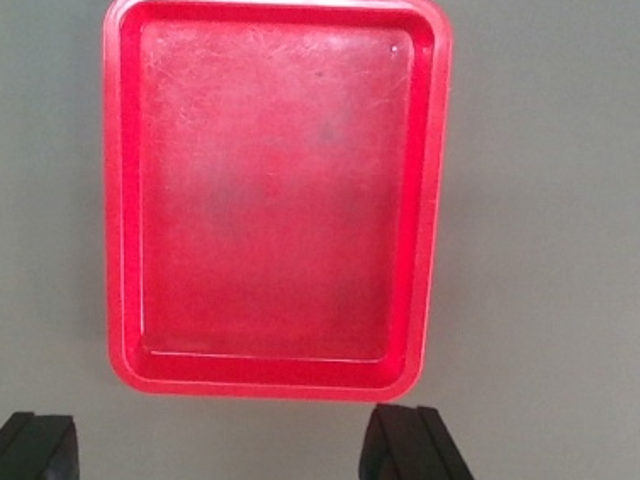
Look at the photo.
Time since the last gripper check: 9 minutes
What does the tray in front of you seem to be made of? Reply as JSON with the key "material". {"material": "plastic"}
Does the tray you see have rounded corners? Yes, its corners are rounded.
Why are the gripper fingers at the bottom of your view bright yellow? They aren't yellow; they're black.
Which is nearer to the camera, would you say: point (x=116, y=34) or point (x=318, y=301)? point (x=116, y=34)
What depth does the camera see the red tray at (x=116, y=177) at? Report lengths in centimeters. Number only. 50.9
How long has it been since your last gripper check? It has been 9 minutes since my last gripper check.
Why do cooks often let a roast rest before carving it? Resting helps the meat hold on to its juices when it is cut.
